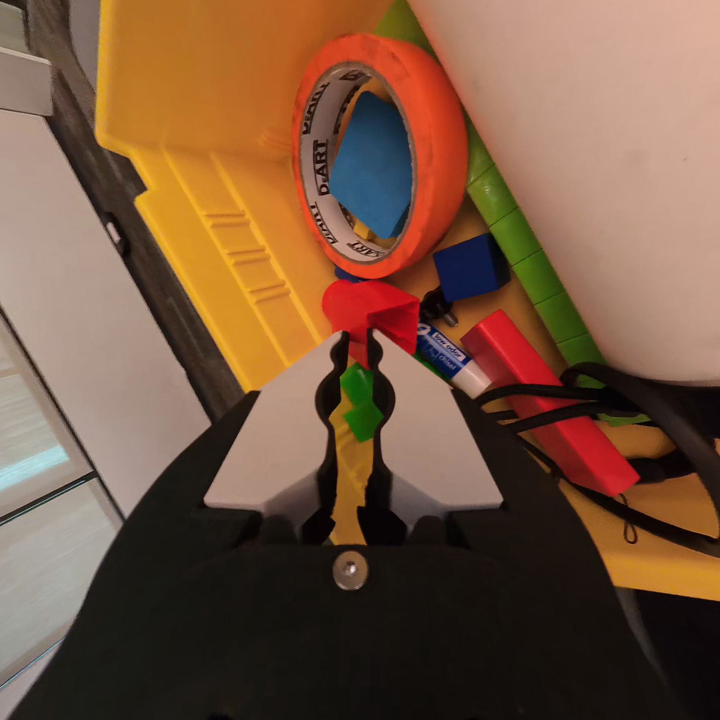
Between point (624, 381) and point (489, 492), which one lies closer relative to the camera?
point (489, 492)

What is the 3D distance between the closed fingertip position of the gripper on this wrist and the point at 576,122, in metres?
0.105

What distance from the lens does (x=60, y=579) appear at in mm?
1689

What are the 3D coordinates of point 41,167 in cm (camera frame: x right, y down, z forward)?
(-221.0, -133.7, 209.3)

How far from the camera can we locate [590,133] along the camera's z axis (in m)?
0.070

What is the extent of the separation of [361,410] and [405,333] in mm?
47

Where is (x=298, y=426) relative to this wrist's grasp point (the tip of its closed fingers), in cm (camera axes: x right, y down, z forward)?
(-1.6, 3.3, -7.0)

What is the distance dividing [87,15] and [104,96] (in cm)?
29.4

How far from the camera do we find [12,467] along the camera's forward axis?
5.531 feet

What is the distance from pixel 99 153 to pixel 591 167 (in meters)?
2.907

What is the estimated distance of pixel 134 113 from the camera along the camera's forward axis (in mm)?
138

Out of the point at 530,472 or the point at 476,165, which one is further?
the point at 476,165

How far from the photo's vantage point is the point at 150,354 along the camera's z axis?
222.1 cm

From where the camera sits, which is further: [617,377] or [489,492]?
[617,377]

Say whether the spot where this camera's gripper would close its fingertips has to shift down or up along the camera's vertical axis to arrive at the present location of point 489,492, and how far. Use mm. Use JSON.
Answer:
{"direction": "down", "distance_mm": 43}

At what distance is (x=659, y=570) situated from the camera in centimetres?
11.5

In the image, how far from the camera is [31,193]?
6.634 ft

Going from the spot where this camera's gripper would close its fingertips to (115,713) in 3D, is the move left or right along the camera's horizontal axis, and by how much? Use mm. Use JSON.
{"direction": "left", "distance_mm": 30}

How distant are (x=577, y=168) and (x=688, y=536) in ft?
0.431

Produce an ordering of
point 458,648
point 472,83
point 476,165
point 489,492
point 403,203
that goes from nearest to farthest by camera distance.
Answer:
point 458,648 → point 489,492 → point 472,83 → point 476,165 → point 403,203

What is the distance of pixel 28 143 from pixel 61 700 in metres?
3.405

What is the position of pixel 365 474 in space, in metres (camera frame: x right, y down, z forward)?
(0.003, 0.065, 0.171)

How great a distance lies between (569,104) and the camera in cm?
7.1

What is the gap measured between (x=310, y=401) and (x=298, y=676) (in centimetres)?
6.0

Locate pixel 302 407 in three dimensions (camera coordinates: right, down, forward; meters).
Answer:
(-0.017, 0.014, 0.090)

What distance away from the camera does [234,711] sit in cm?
3.8

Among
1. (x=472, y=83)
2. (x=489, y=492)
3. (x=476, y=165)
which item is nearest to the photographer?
(x=489, y=492)
